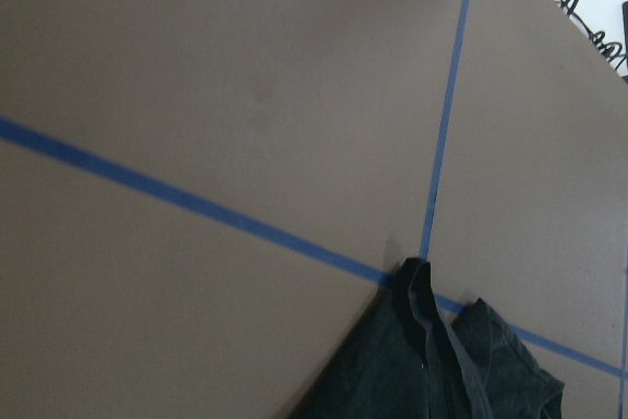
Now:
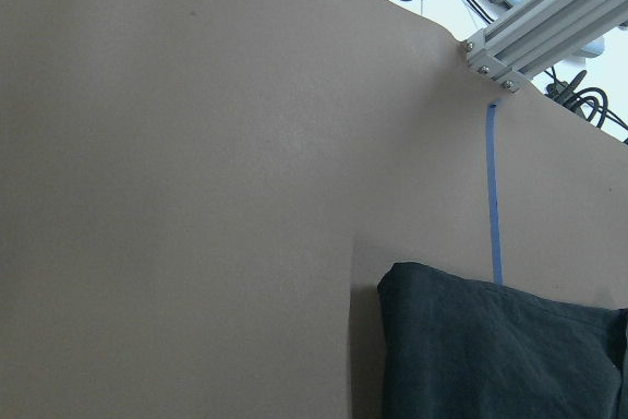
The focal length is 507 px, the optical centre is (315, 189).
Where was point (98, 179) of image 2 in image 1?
out of view
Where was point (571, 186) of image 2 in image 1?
[529, 52]
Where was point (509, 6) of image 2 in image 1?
out of view
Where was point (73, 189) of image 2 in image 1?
out of view
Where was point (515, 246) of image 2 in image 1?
[468, 83]
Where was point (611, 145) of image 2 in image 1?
[572, 31]
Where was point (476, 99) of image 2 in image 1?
out of view
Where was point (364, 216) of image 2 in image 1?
[346, 13]
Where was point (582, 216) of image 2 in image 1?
[531, 80]
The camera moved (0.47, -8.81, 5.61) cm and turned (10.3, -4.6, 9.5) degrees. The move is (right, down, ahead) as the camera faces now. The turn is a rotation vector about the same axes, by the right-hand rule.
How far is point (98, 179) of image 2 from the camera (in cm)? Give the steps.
Same point in image 1: out of view, so can't triangulate
Depth: about 26.6 cm
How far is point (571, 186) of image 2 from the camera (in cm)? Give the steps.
Same point in image 1: (529, 52)
Lens distortion: small
With the camera's turn undone = (529, 52) rotated by (-10.3, 4.6, -9.5) degrees = (551, 107)
Disparity in y = 107 - 186 = -79 px
Pixels from centre = 107 - 189 = -82 px
Depth = (focal length * move down - pixels from centre * move ahead) / disparity = (507 * (-8.81) - (-82) * 5.61) / (-79) = (-4466.67 - (-460.02)) / (-79) = -4006.65 / (-79) = 50.7 cm
